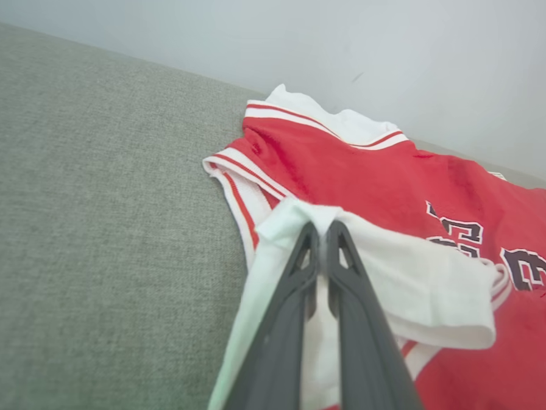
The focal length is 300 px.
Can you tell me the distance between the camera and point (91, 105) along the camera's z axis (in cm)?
19.9

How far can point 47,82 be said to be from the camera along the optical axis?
0.670 feet

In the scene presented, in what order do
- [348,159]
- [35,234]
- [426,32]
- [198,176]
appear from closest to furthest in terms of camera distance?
1. [35,234]
2. [198,176]
3. [348,159]
4. [426,32]

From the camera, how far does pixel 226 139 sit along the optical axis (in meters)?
0.216

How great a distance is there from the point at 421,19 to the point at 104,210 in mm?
450

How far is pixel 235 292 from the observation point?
0.135 metres

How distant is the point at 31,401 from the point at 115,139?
13.2 centimetres

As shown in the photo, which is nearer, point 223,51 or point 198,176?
point 198,176

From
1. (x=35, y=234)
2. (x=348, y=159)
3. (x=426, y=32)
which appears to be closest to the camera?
(x=35, y=234)

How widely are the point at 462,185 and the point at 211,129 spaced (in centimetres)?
23.2

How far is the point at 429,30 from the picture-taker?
0.395m

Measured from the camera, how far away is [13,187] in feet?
0.464

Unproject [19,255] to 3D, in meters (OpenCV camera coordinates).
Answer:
(-0.096, 0.019, 0.122)

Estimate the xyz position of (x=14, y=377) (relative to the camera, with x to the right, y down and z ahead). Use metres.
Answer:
(-0.081, 0.054, 0.096)

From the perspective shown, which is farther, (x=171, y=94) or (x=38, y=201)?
(x=171, y=94)

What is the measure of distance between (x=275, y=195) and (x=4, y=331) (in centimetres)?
12.6

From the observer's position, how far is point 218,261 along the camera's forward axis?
0.472 feet

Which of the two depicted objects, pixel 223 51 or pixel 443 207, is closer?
pixel 443 207

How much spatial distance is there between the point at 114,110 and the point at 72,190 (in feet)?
0.246

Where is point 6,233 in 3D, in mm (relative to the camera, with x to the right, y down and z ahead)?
(-104, 11, 126)

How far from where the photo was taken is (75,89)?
205 millimetres

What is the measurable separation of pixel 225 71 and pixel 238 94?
16.6 cm

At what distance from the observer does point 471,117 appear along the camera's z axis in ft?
1.611
